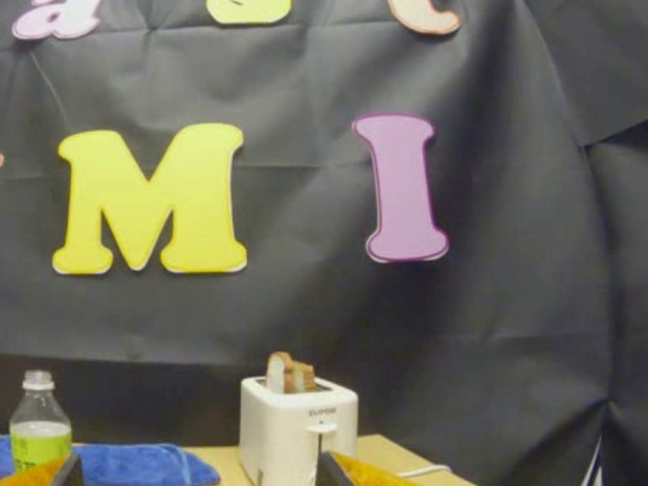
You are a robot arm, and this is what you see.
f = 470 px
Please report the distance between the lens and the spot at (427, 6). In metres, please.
0.92 m
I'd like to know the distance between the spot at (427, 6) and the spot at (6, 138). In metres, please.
1.00 m
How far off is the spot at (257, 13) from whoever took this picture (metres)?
0.90 m
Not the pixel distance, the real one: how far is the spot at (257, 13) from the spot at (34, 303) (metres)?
0.84 m
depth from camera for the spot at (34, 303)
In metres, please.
0.66 m
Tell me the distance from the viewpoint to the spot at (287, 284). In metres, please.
0.73 m
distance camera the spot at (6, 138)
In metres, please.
0.74 m
